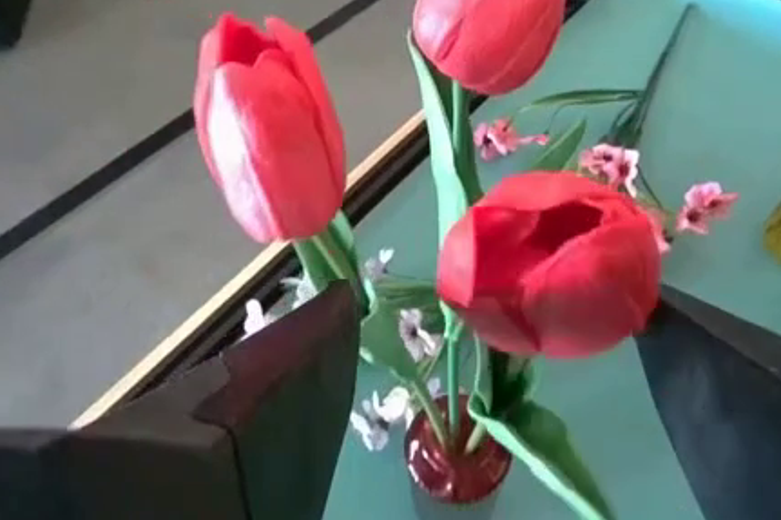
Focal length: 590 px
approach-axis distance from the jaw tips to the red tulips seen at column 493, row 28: 0.051m
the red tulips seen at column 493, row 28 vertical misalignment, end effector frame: 0.047m up
